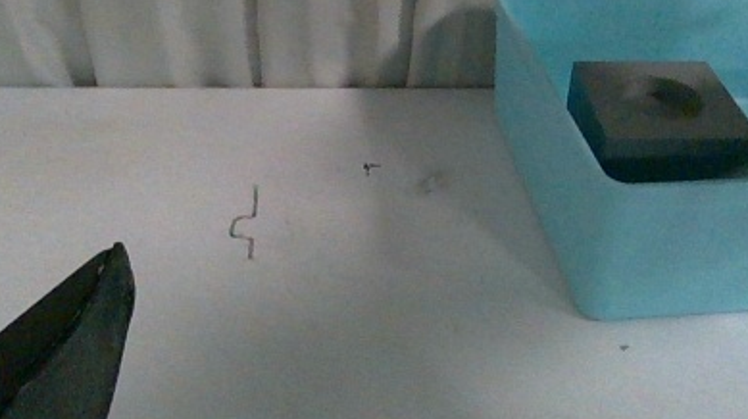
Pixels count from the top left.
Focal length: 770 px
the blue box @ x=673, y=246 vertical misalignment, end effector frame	down by 19.8 cm
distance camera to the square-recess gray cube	43.2 cm
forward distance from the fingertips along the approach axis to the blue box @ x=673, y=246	22.8 cm
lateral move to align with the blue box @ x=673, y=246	right by 15.6 cm
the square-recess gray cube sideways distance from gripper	right by 15.9 cm
